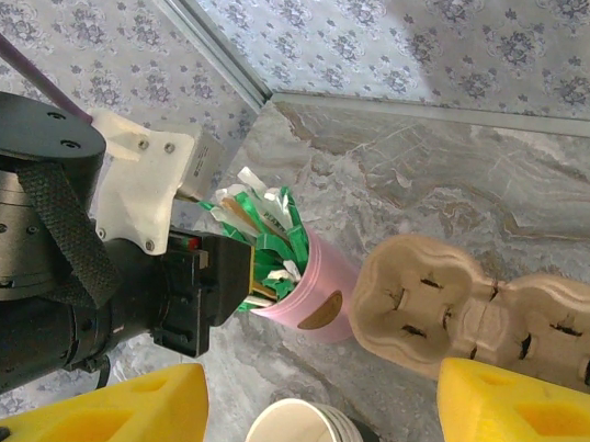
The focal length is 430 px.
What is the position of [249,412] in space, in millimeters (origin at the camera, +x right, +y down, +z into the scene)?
(-57, 242, 543)

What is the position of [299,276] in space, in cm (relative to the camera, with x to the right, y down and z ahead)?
(0.5, 5.2, 39.6)

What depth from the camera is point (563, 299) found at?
0.302 meters

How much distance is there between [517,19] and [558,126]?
0.511 feet

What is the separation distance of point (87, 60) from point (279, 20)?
0.278 meters

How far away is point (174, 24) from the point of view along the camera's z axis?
695 mm

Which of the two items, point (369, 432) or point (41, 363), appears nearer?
point (41, 363)

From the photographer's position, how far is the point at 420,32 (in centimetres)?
50.3

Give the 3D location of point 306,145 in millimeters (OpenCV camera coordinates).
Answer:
(20, -124, 700)

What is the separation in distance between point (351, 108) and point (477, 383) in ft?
2.143

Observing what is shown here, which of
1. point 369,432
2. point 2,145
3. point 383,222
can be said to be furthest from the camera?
point 383,222

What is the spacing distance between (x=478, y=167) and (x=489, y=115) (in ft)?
0.292

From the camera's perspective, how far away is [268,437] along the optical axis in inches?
14.42

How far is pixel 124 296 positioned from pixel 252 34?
57.5 centimetres

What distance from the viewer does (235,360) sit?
0.589m

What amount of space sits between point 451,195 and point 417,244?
196 millimetres

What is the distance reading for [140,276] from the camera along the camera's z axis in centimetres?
23.0

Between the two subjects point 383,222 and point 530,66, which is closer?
point 530,66

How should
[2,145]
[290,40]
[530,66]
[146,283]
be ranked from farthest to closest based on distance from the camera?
[290,40]
[530,66]
[146,283]
[2,145]

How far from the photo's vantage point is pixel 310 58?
2.185 ft

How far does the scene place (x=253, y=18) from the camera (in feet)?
2.115

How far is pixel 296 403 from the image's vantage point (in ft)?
1.141

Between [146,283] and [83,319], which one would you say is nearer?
[83,319]
